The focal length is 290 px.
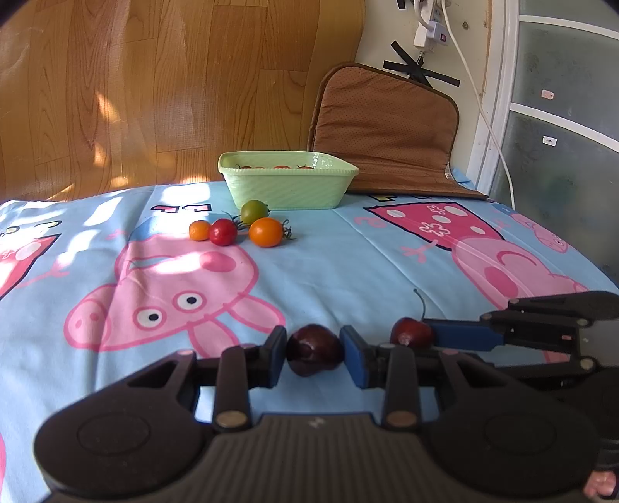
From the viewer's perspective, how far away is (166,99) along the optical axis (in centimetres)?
37.0

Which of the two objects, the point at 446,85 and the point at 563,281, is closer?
the point at 563,281

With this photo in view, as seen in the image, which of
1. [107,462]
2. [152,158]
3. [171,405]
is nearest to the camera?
[107,462]

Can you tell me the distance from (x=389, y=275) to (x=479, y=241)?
17.7cm

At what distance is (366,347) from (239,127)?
0.468 m

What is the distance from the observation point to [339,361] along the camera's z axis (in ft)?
0.457

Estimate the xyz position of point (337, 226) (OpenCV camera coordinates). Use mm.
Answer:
(23, -43, 315)

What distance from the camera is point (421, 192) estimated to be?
45.9cm

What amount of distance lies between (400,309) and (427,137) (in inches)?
21.17

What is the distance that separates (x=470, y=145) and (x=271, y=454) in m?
0.842

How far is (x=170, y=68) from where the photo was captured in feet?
1.116

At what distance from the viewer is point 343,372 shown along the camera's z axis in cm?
15.4

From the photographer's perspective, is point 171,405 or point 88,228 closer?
point 171,405

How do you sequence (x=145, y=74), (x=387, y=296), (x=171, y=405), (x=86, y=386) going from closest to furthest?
(x=171, y=405) < (x=86, y=386) < (x=387, y=296) < (x=145, y=74)

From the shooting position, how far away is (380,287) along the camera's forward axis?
225 millimetres

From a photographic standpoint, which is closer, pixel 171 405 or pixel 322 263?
pixel 171 405

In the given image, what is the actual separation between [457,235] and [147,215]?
15.07 inches

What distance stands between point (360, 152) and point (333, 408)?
0.519m

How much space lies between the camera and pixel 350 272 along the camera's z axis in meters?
0.239

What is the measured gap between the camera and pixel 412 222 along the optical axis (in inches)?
13.90

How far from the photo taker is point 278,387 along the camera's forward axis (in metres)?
0.141

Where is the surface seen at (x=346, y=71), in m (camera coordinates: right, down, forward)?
(0.055, -0.359, 0.443)

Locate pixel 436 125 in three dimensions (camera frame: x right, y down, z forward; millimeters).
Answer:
(281, -327, 575)
